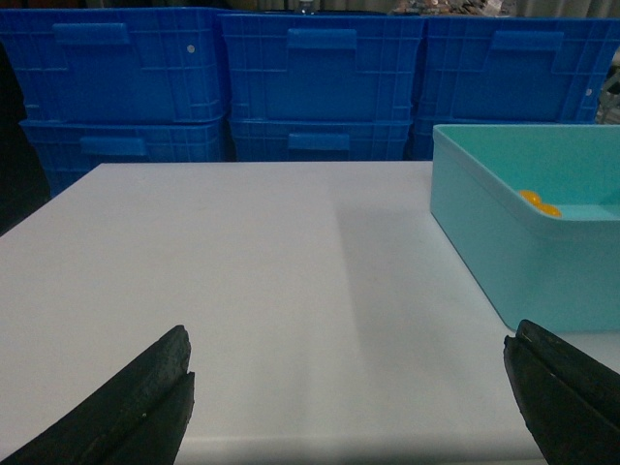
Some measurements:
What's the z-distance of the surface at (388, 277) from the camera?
Close to 36.0 centimetres.

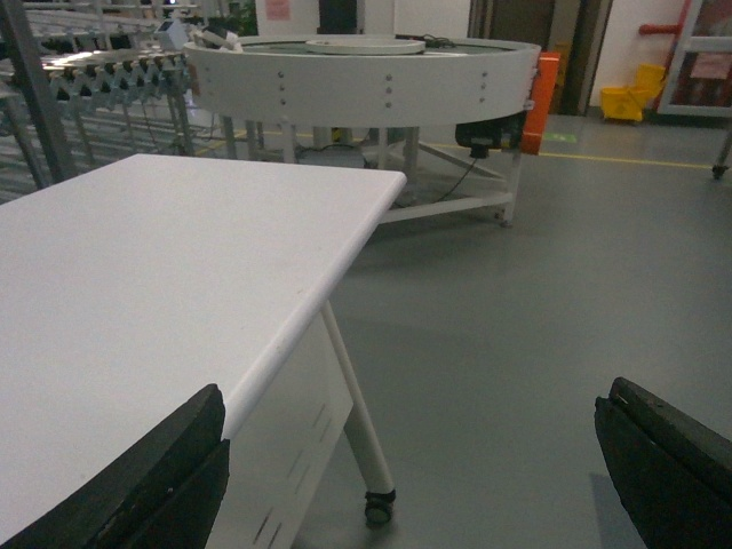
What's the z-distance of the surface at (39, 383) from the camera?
Close to 32.6 centimetres.

